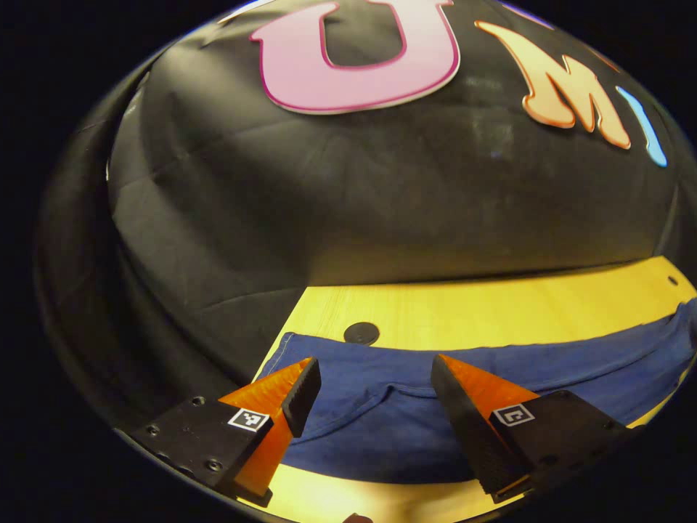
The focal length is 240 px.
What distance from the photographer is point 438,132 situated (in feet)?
0.779

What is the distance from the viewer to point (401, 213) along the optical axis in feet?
1.057

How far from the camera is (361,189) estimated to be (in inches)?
12.26

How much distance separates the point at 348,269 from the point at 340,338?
0.457 ft

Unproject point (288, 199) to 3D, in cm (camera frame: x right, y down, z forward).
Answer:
(-9.4, -10.8, 33.8)

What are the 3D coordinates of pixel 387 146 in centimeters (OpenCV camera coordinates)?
(4.6, -17.0, 26.5)

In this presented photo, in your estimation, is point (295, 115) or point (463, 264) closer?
point (295, 115)

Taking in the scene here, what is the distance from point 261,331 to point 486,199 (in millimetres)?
577

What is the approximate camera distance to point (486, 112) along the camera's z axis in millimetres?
202

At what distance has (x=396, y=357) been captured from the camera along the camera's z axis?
26.8 cm

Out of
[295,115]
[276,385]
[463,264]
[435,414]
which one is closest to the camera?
[276,385]

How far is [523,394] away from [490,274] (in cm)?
34.0

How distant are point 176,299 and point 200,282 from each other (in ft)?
0.393

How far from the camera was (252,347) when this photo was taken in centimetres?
56.7

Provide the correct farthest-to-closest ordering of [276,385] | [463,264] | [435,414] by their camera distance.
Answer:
[463,264] → [435,414] → [276,385]

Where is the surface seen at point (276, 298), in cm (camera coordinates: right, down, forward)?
(-15.5, 9.0, 47.6)

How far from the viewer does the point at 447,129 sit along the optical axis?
0.232 metres

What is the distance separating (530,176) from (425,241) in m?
0.205

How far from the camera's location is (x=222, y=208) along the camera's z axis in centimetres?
36.0

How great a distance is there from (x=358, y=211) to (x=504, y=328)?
0.972 feet

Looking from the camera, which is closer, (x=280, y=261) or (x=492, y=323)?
(x=492, y=323)

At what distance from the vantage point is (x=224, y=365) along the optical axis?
56.1 cm

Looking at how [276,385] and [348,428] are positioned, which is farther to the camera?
[348,428]
